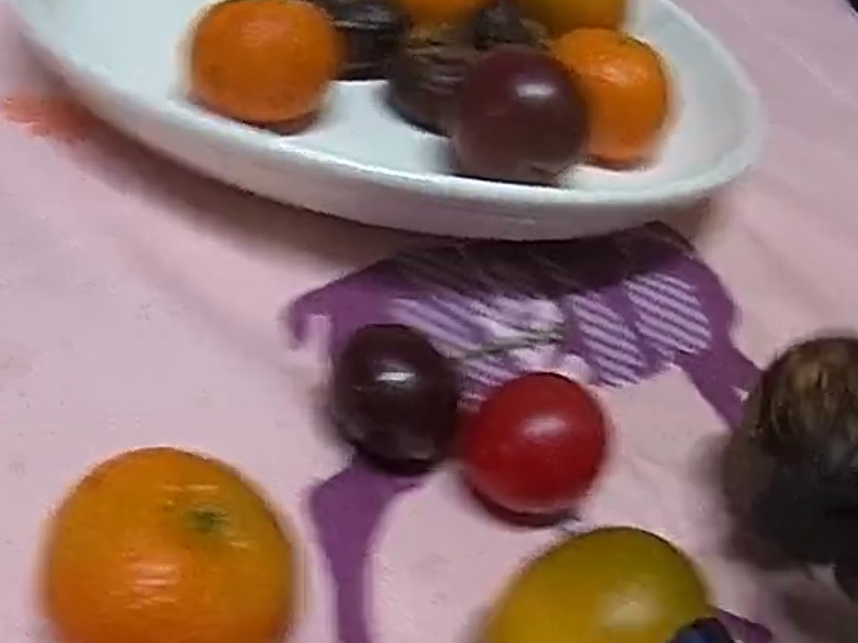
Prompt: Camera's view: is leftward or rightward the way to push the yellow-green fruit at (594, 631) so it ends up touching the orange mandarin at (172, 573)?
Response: leftward

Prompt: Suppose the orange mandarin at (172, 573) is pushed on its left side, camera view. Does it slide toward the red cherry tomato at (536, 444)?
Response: yes

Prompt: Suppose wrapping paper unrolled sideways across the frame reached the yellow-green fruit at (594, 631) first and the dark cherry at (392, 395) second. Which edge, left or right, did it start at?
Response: right

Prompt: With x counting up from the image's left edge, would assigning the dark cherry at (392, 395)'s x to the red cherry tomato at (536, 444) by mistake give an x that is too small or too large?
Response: too small

